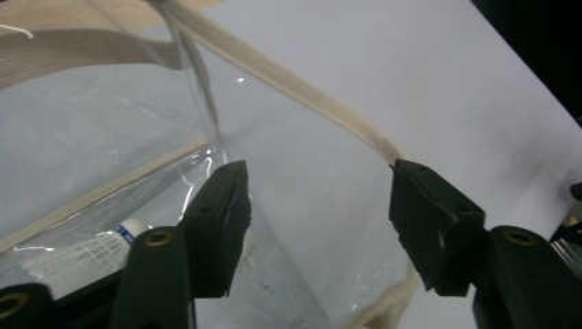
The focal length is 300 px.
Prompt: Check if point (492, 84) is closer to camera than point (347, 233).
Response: no

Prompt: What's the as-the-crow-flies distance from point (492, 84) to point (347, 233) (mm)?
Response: 346

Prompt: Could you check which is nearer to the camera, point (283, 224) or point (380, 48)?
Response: point (283, 224)

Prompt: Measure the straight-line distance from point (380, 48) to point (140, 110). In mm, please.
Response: 322

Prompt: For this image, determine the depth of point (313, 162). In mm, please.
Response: 339

